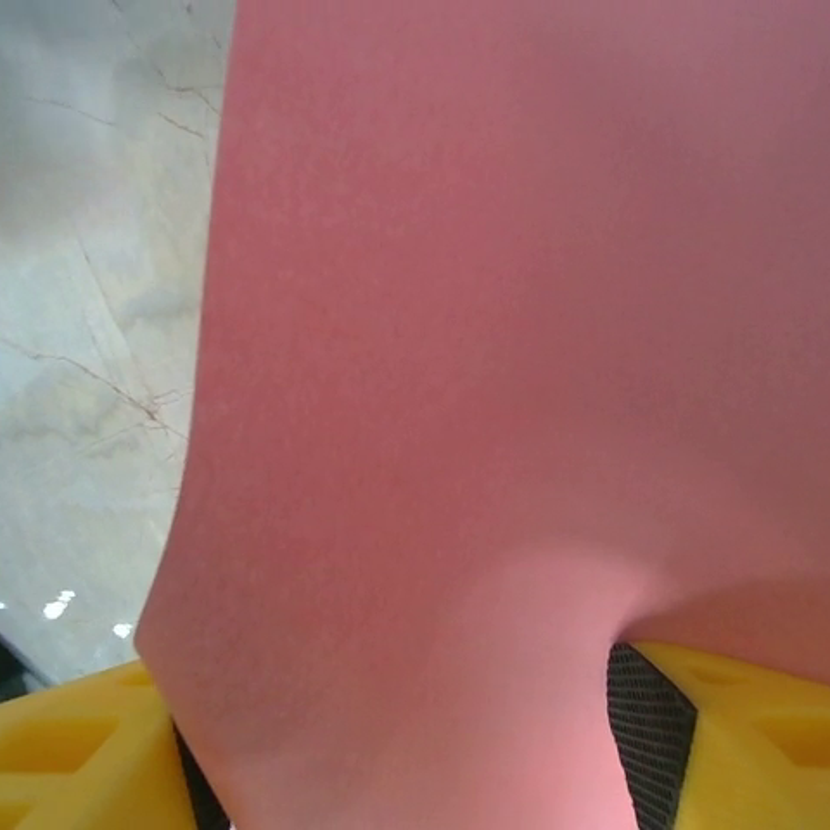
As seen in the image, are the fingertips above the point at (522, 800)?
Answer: yes
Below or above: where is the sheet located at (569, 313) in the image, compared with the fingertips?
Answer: above
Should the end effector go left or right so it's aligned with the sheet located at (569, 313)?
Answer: right
